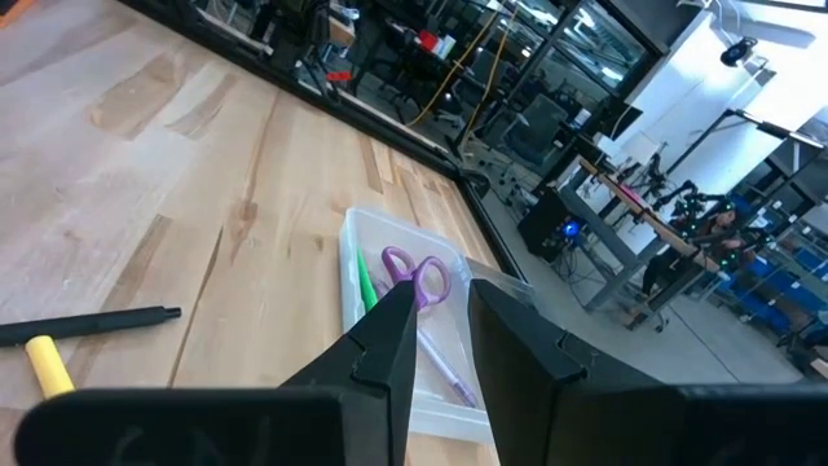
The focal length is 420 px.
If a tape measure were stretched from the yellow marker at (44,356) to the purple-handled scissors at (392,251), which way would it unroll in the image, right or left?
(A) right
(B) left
(A) right
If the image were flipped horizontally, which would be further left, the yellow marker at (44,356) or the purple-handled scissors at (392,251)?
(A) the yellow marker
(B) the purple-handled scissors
(B) the purple-handled scissors
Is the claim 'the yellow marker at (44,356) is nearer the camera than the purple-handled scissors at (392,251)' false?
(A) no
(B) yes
(A) no
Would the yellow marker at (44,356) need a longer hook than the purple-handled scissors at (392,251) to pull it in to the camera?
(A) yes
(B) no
(B) no
